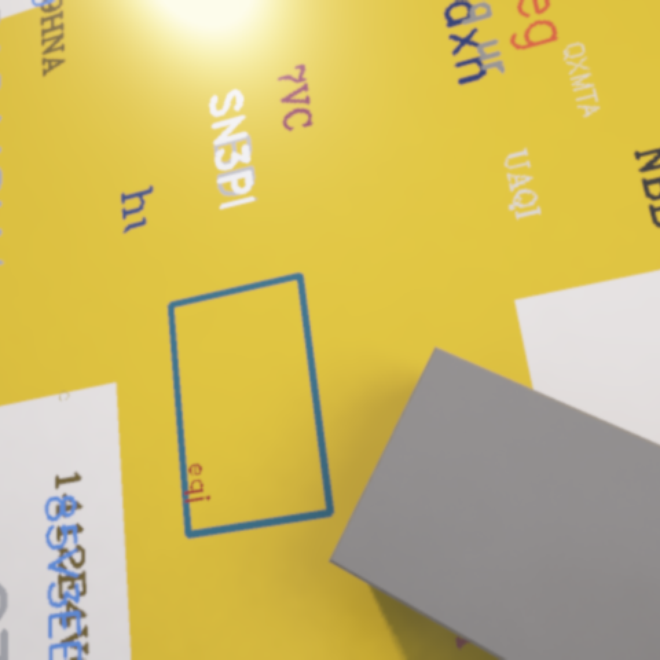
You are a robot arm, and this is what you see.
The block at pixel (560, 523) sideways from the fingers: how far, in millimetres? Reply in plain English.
The left/right gap between the gripper fingers and the block at pixel (560, 523) measures 55 millimetres to the right.
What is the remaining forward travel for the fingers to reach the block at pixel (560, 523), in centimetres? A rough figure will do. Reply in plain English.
The forward distance from the fingertips along the gripper's pointing direction to the block at pixel (560, 523) is 7 centimetres.
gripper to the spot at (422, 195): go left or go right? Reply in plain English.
Aligning the TCP with the spot at (422, 195) requires a shift to the right.
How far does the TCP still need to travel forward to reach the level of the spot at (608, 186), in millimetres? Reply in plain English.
The approach-axis offset between the TCP and the spot at (608, 186) is 125 millimetres.
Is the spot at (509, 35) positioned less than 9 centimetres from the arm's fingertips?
No
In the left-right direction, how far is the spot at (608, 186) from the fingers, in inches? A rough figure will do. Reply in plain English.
For the fingers to line up with the spot at (608, 186), the hand should shift 3 inches to the right.
